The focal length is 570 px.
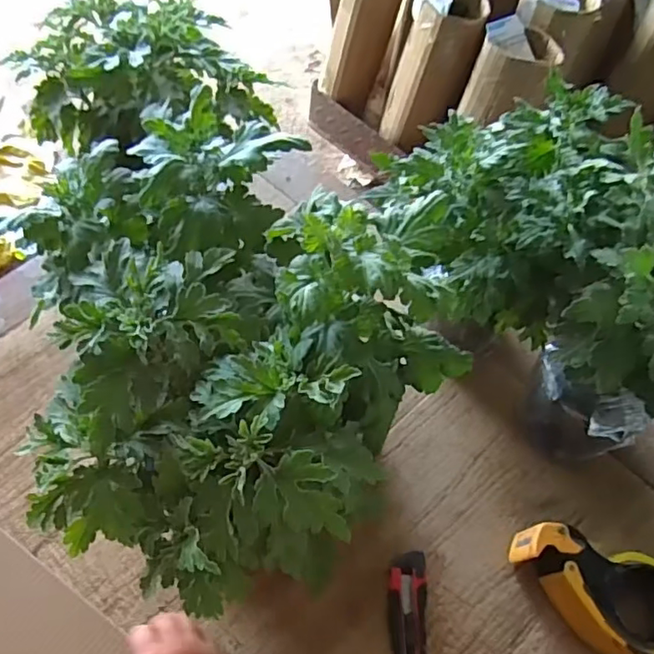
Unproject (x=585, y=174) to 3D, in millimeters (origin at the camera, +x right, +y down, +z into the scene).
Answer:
(221, -125, 526)

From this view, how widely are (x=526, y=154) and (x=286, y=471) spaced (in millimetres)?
411

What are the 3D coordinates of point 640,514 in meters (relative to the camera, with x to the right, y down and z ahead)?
(0.370, 0.227, 0.671)

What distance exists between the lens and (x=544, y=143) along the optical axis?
0.59 meters

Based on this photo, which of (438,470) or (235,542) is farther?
(438,470)

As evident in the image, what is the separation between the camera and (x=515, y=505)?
66.9cm

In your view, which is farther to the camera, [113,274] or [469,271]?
[469,271]

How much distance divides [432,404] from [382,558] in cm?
21.4

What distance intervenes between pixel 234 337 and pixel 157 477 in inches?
4.68

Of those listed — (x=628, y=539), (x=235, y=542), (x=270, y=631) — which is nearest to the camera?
(x=235, y=542)

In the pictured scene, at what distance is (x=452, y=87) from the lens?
1.05 m

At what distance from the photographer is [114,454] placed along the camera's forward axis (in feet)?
1.30

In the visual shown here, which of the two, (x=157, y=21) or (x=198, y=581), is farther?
(x=157, y=21)

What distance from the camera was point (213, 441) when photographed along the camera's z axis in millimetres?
377

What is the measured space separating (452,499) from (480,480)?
45 millimetres

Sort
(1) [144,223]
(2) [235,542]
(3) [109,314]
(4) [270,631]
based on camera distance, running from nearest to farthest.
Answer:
(2) [235,542]
(3) [109,314]
(1) [144,223]
(4) [270,631]

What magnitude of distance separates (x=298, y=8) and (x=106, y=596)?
2.23 metres

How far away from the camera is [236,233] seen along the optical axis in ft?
1.70

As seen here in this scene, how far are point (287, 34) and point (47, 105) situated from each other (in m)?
1.83

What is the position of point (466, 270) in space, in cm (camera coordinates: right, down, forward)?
(12.4, -4.6, 53.4)

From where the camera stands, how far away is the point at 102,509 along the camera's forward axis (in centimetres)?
37.5

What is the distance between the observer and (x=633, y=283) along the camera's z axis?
1.543 feet

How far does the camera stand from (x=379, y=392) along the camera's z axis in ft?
1.51
